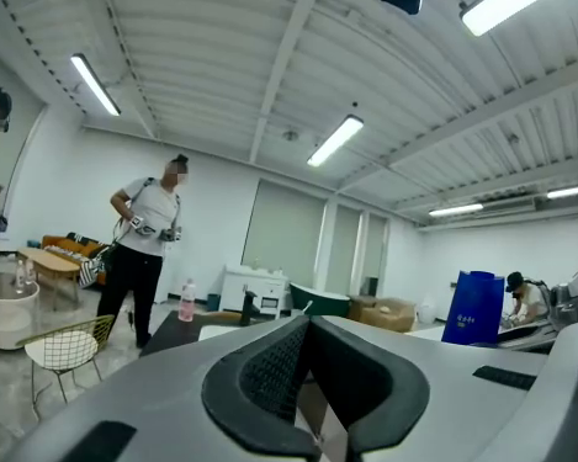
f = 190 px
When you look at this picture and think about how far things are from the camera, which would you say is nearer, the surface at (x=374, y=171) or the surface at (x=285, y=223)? Should be the surface at (x=374, y=171).
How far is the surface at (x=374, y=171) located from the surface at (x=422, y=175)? ~0.88 m
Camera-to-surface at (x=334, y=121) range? Estimated at 2.00 m.
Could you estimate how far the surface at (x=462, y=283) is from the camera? About 0.14 m.
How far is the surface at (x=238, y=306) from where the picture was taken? That's 2.68 m.
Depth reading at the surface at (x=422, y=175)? Depth: 2.60 m.
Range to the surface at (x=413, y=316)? Maybe 2.48 m.
